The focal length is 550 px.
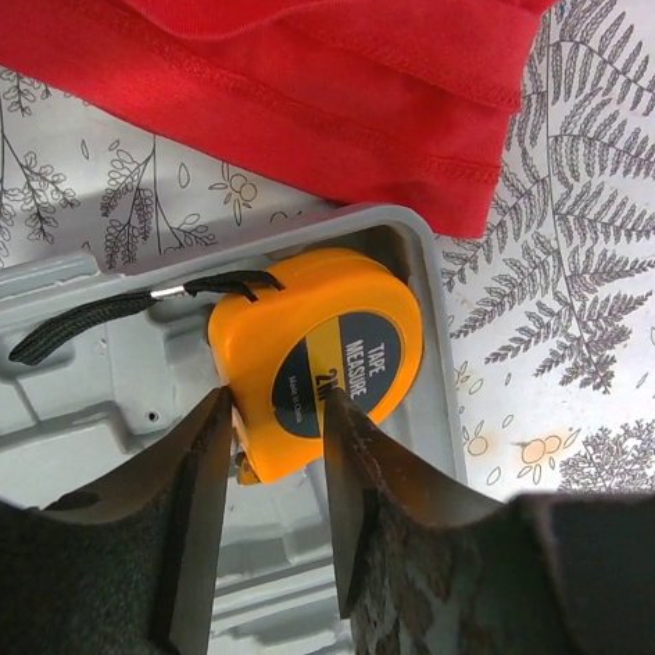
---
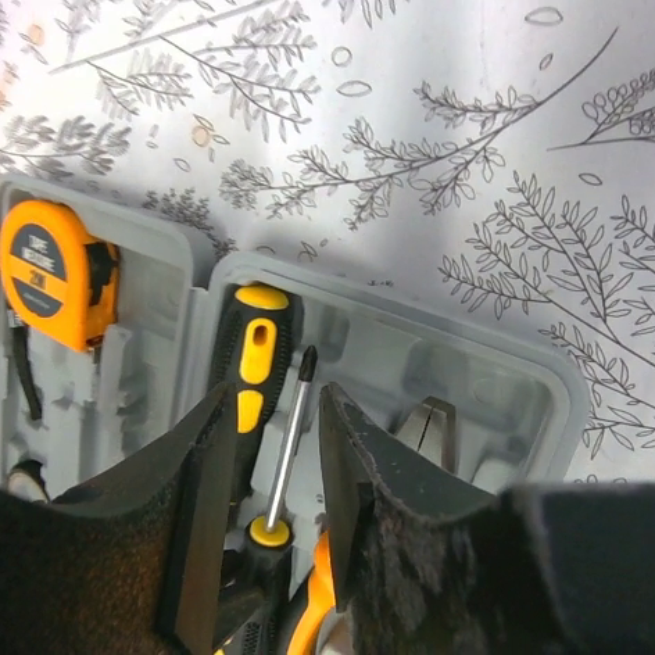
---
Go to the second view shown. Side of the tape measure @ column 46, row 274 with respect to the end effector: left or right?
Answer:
Left.
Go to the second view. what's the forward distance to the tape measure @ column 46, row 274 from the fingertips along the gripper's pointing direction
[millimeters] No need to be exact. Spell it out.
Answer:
Eighty-one millimetres.
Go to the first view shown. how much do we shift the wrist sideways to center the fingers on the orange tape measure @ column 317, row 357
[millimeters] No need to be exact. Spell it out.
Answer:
Eleven millimetres right.
